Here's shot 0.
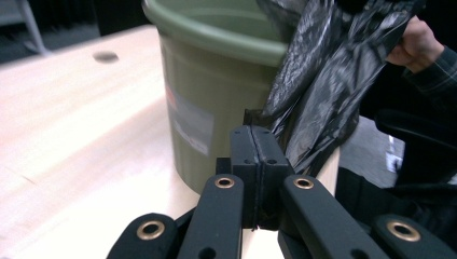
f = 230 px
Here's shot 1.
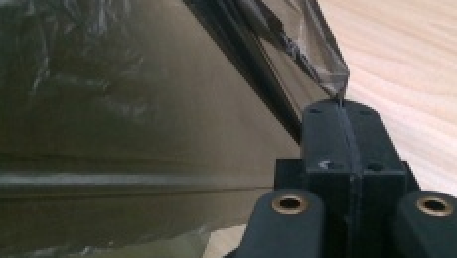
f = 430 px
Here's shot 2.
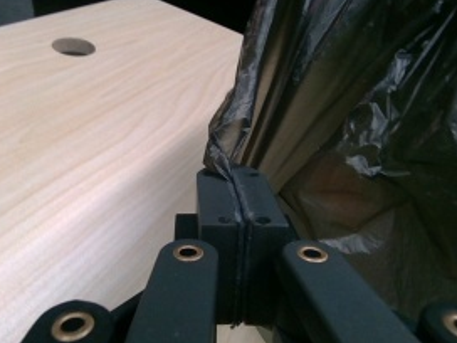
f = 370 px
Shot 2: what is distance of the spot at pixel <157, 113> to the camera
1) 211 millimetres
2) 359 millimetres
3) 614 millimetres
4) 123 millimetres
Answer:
2) 359 millimetres
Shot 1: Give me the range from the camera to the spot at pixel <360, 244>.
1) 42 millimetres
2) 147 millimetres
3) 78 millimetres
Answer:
3) 78 millimetres
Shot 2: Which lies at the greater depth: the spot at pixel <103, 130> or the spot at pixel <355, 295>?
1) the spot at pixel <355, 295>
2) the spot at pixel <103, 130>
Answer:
2) the spot at pixel <103, 130>
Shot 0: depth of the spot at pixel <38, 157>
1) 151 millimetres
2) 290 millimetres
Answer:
2) 290 millimetres
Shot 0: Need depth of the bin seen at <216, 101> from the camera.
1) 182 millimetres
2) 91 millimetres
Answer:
1) 182 millimetres
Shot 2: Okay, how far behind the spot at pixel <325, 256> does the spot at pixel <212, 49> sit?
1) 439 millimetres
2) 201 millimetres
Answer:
1) 439 millimetres
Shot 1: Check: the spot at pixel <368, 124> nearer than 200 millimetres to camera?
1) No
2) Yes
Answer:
2) Yes
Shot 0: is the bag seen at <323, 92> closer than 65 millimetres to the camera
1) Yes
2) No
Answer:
2) No
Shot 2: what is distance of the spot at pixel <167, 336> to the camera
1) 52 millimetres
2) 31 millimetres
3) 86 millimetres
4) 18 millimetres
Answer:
1) 52 millimetres
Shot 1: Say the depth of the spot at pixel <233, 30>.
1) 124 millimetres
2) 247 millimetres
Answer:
1) 124 millimetres
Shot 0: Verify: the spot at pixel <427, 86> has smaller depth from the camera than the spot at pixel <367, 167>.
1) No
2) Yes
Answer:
2) Yes
